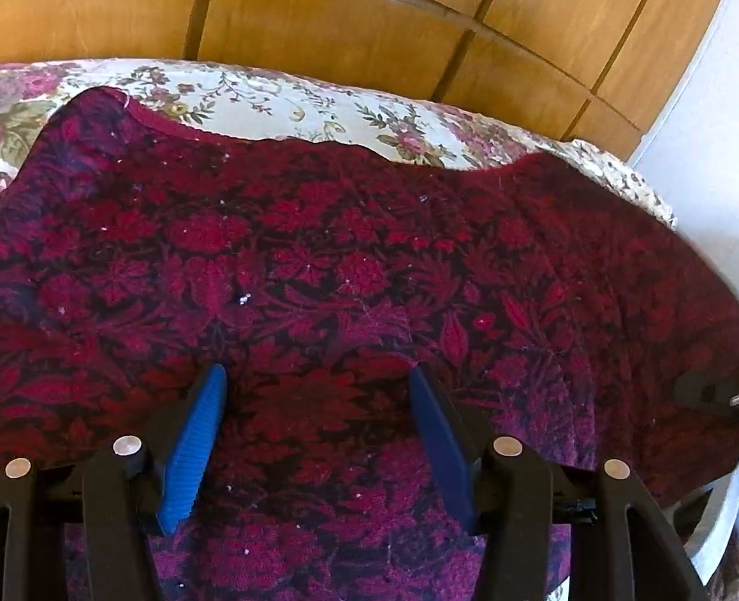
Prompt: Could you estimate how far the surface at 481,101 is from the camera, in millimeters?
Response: I'd say 636 mm.

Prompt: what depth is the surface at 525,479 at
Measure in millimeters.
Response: 71 mm, roughly.

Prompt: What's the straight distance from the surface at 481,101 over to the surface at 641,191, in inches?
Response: I'd say 17 in.

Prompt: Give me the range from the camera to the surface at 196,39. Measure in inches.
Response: Roughly 15 in from the viewpoint.

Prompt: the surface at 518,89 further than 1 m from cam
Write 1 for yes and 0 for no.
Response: 0

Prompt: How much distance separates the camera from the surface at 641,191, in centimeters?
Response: Roughly 72 cm.

